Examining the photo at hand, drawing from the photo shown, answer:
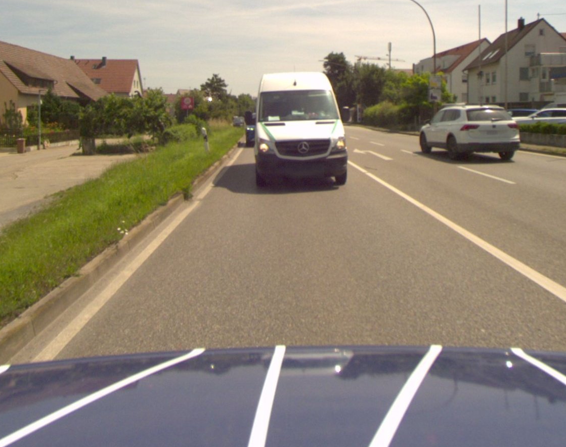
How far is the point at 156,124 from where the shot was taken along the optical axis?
29.2m

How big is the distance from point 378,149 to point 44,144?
24060mm

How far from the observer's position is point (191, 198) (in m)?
8.42

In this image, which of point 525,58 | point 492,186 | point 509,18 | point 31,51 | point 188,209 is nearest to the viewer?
point 188,209

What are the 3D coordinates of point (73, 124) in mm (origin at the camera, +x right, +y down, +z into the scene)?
(-20405, -9618, 43863)

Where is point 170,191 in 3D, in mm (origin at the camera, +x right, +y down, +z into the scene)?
(-2047, -608, 8466)

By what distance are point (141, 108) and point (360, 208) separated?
22214mm

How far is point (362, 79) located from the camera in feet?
219

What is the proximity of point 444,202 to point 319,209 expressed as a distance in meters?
2.34

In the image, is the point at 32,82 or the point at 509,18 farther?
the point at 32,82

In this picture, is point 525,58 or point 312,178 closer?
point 312,178

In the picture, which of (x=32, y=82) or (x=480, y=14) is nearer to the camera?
(x=480, y=14)

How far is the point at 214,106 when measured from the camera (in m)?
55.6

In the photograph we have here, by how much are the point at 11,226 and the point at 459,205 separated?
8.65 m

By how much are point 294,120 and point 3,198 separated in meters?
8.36

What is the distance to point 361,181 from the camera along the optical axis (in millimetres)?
11063

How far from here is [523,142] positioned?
1161 cm

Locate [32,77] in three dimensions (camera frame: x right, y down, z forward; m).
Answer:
(-25.81, -14.86, 45.15)

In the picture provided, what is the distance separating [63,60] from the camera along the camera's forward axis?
198ft

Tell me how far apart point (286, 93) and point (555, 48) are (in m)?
51.2

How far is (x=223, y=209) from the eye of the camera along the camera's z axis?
8250 millimetres

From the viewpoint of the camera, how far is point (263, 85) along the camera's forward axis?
1048 cm

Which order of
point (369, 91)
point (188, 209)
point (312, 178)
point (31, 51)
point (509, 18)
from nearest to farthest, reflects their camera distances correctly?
point (188, 209)
point (312, 178)
point (509, 18)
point (31, 51)
point (369, 91)
